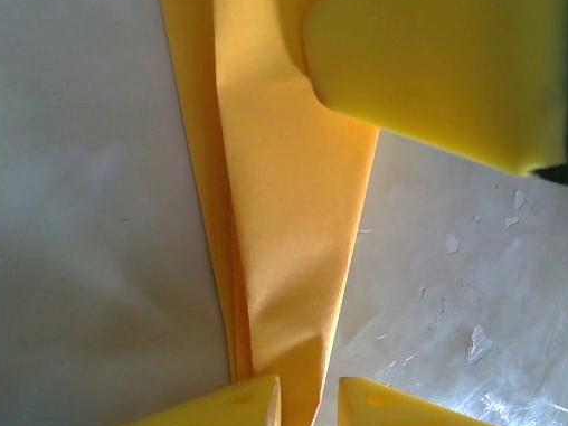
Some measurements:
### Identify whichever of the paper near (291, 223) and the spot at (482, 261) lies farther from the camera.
spot at (482, 261)

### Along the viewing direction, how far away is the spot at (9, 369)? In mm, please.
66

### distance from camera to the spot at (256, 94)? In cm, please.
8.3

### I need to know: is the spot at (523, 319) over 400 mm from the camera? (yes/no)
No

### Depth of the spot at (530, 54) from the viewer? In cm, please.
4.8

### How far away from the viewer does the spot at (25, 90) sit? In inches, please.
2.6

